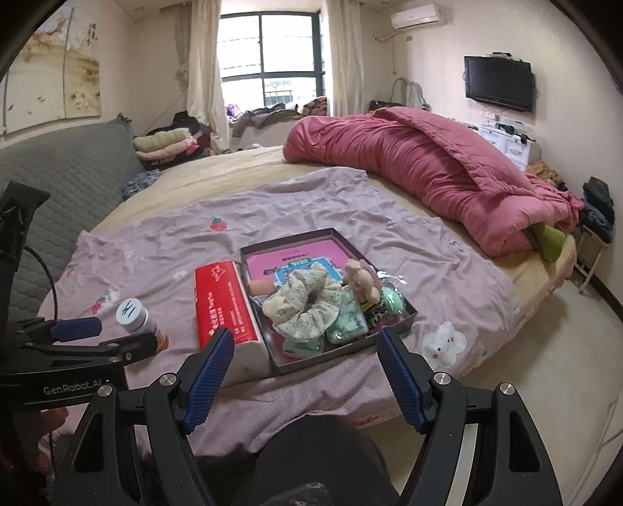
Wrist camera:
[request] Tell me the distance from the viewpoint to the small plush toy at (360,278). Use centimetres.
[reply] The small plush toy at (360,278) sits 31.4 cm from the camera.
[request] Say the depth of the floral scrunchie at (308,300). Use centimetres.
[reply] Relative to the camera, the floral scrunchie at (308,300) sits at a depth of 32.3 cm.
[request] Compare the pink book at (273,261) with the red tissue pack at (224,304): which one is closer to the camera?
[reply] Of the pink book at (273,261) and the red tissue pack at (224,304), nearest the camera position is the red tissue pack.
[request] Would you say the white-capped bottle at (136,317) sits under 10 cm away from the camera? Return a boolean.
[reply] false
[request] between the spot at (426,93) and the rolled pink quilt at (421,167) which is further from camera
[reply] Comparing the rolled pink quilt at (421,167) and the spot at (426,93), the more distant object is the spot at (426,93).
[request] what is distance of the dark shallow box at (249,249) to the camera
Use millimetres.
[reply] Measured from the camera, the dark shallow box at (249,249) is 514 mm away.
